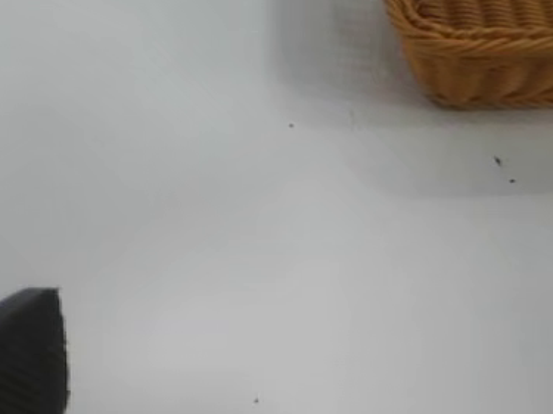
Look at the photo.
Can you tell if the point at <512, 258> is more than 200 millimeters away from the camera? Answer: Yep.
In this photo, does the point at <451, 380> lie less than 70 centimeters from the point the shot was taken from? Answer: Yep.
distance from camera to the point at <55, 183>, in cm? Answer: About 45.6 centimeters.
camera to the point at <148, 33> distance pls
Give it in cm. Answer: About 53.2 centimeters.
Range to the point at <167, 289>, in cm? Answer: About 41.0 centimeters.
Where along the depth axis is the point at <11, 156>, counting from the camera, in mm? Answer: About 468 millimeters.
